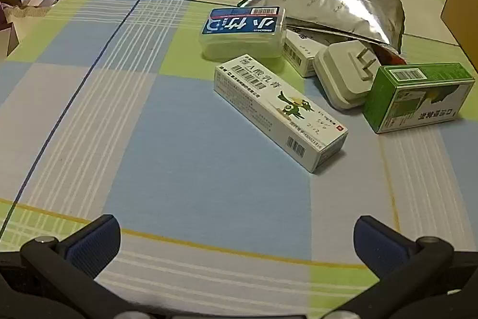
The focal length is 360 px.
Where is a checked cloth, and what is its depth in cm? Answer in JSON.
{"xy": [169, 132], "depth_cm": 30.0}
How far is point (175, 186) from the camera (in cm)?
26.3
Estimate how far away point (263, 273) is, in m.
0.220
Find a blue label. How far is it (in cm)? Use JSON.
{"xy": [243, 33], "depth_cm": 34.5}
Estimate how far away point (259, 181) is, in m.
0.273
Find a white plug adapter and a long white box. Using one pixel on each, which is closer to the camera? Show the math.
White plug adapter: at (344, 74), depth ≈ 32.0 cm
Long white box: at (280, 111), depth ≈ 28.9 cm
Compare the depths: 28.9 < 32.0
Closer to the camera: long white box
